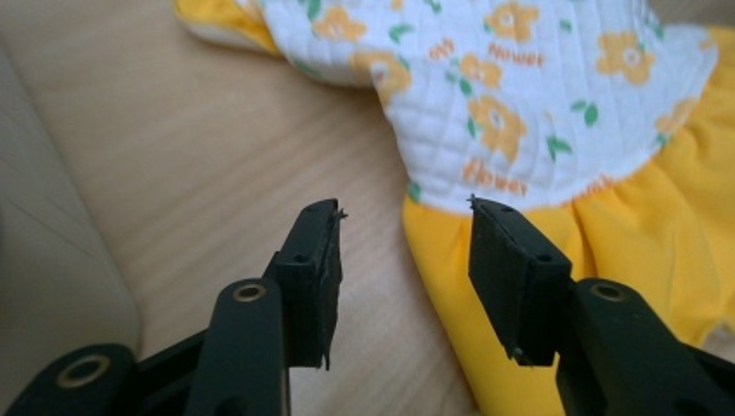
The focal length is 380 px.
> What depth does the camera see the small dress at 522,96 at? Measure in inches.
7.2
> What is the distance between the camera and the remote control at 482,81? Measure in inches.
no remote control in view
